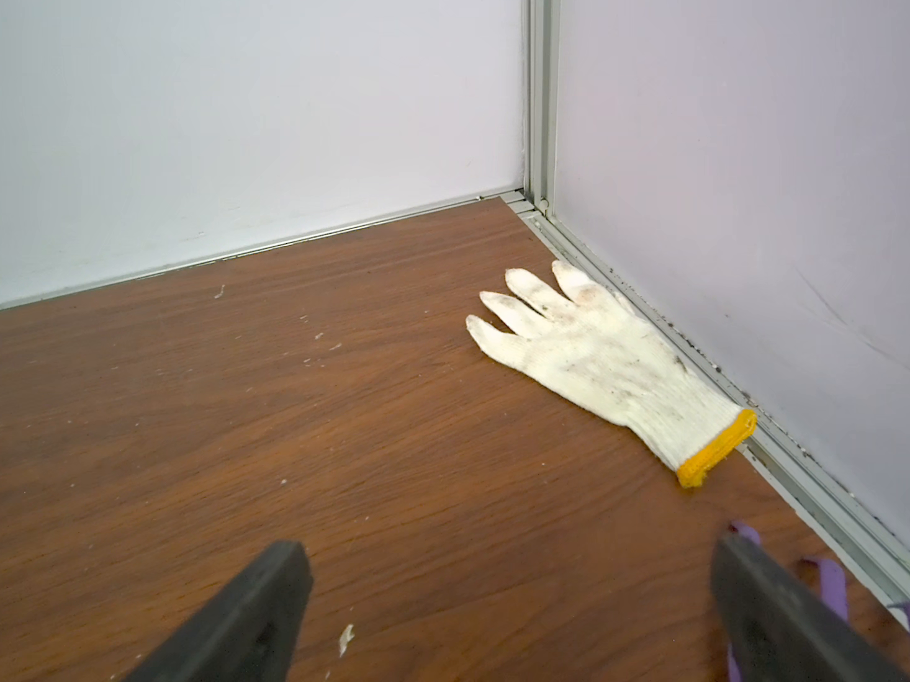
Q1. Let me know the depth of the soiled white knit glove seen at <598, 357>. Use meters.
A1. 0.314 m

Q2. Based on this wrist cam shot, is the soiled white knit glove seen at <598, 357> left of where the TCP is now? Yes or no?
A2. no

